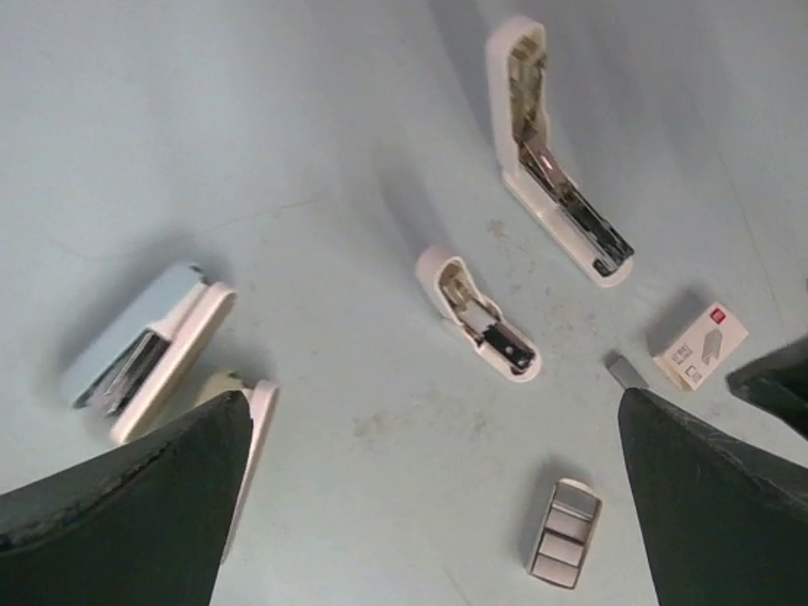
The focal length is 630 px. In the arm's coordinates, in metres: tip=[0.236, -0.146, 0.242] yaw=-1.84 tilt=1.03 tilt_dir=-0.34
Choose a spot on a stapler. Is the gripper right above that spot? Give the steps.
Stapler: pixel (504, 344)
Going straight down, the gripper lands at: (394, 410)
Gap right in the picture ≈ 0.065 m
Gap up in the picture ≈ 0.039 m
Picture right, in the arm's axes = (cos(yaw), sin(yaw)) = (cos(-1.84), sin(-1.84)) = (-0.266, -0.964)
Picture up, in the arm's axes = (-sin(yaw), cos(yaw)) = (0.964, -0.266)
Move = gap right * picture right + gap up * picture up = 0.065 * (-0.266, -0.964) + 0.039 * (0.964, -0.266) = (0.020, -0.073) m
Target = tip + move = (0.236, -0.146) + (0.020, -0.073) = (0.256, -0.219) m
Length of the move = sqrt(0.020^2 + (-0.073)^2) = 0.076 m
Lined up (within 0.02 m)? 0.076 >= 0.02, so no
